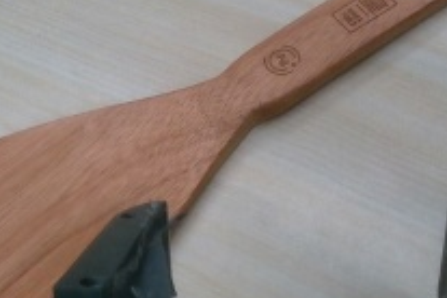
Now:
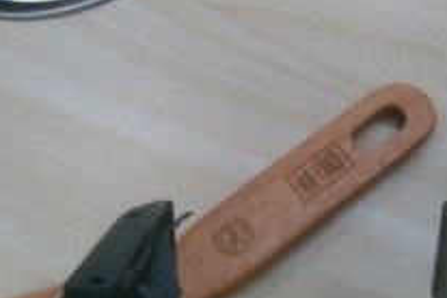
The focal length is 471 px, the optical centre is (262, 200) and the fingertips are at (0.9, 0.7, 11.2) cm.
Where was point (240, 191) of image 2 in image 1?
[290, 24]
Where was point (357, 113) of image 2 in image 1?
out of view
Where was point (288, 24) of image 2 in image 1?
out of view
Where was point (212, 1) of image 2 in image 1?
out of view
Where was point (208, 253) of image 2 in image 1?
[258, 73]
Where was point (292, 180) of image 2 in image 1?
[338, 15]
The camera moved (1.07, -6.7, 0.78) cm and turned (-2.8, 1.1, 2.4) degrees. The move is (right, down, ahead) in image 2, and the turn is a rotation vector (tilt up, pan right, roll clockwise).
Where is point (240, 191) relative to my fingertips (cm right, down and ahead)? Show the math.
Same point in image 1: (290, 24)
Lens distortion: small
Without the rotation = (290, 24) rotated by (2.8, -1.1, -2.4) degrees = (273, -3)
Shift in y = -3 - 191 = -194 px
Pixels from centre = -3 - 200 = -203 px
Depth = (focal length * move down - pixels from centre * move ahead) / shift = (471 * (-6.7) - (-203) * 0.78) / (-194) = (-3155.7 - (-158.34)) / (-194) = -2997.36 / (-194) = 15.5 cm
Right of the camera = (x - centre x) * depth / focal length = (240 - 262) * 15.5 / 471 = -0.7 cm
Down from the camera = (y - centre y) * depth / focal length = (191 - 200) * 15.5 / 471 = -0.3 cm
From the fingertips = (right, down, depth) - fingertips = (-0.7, -0.3, 15.5) - (0.9, 0.7, 11.2) = (-1.6, -1.0, 4.3) cm
Between the fingers? no
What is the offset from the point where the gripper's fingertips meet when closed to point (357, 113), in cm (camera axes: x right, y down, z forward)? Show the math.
Same point in image 1: out of view, so can't triangulate
Depth ≈ 16.0 cm
Right of the camera = (x - centre x) * depth / focal length = (357 - 262) * 16.0 / 471 = 3.2 cm
Down from the camera = (y - centre y) * depth / focal length = (113 - 200) * 16.0 / 471 = -3.0 cm
From the fingertips = (right, down, depth) - fingertips = (3.2, -3.0, 16.0) - (0.9, 0.7, 11.2) = (2.3, -3.7, 4.8) cm
Between the fingers? no
